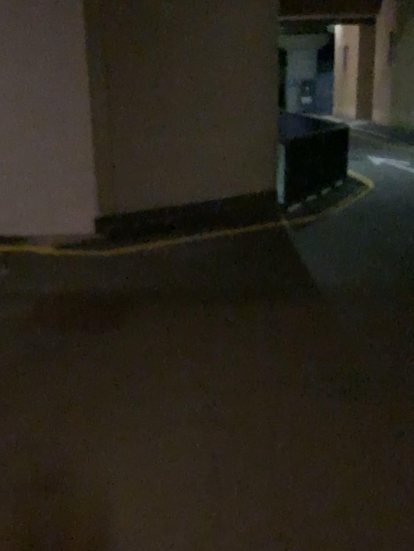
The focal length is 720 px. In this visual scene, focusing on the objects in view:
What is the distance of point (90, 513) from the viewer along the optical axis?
260cm

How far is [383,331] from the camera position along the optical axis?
457cm

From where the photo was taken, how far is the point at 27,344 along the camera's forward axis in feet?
14.5

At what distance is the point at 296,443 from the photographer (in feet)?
10.3

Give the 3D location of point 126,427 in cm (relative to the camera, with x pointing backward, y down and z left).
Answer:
(-333, 71, 37)

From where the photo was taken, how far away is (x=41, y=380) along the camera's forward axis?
3869mm

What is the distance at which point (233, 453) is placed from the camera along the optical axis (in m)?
3.06

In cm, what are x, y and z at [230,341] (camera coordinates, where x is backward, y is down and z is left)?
(-449, 41, -15)

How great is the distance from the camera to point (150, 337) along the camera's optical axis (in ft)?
15.0

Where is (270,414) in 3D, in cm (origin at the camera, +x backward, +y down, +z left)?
(-344, 67, -31)

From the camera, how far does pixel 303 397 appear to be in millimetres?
3618

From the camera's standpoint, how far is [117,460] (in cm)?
300
